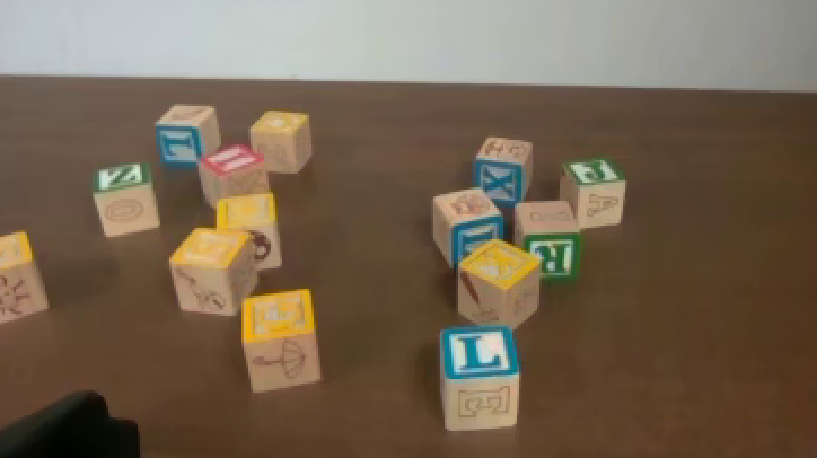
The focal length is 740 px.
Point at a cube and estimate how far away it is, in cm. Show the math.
Location: (477, 348)
Edge pixels: (478, 328), (483, 427)
Size in pixels = sqrt((483 - 478)^2 + (427 - 328)^2) = 99 px
True size: about 4.1 cm
Distance from the camera = focal length * true size / size in pixels = 740 * 4.1 / 99 = 30.6 cm
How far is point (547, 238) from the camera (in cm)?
38.8
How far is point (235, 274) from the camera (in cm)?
36.6
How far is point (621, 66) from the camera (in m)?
0.63
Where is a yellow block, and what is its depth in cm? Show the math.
Location: (278, 316)
Edge pixels: (241, 321), (313, 310)
Size in pixels = sqrt((313 - 241)^2 + (321 - 310)^2) = 73 px
True size: about 3.1 cm
Distance from the camera = focal length * true size / size in pixels = 740 * 3.1 / 73 = 31.4 cm
